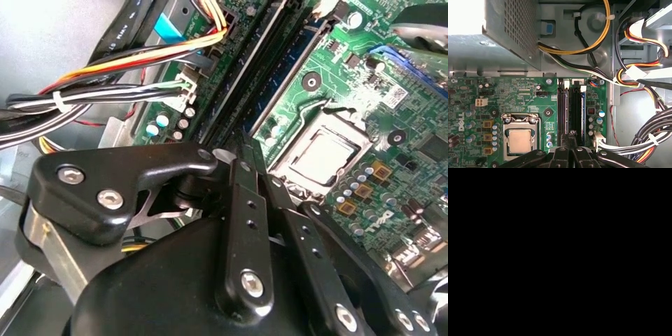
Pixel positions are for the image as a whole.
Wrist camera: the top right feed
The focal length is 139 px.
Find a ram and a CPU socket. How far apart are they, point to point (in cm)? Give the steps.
Ram: at (564, 108), depth ≈ 17.7 cm
CPU socket: at (519, 140), depth ≈ 18.7 cm
Difference in the image plane ≈ 7.4 cm
Depth difference = 18.7 - 17.7 = 1.0 cm
Straight-line distance = √(difference in the image plane² + depth difference²) = √(7.4² + 1.0²) = 7.5 cm
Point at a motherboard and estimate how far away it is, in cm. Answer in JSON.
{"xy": [518, 94], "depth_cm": 19.2}
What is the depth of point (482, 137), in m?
0.192
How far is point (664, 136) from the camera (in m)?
0.135
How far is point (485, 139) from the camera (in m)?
0.185
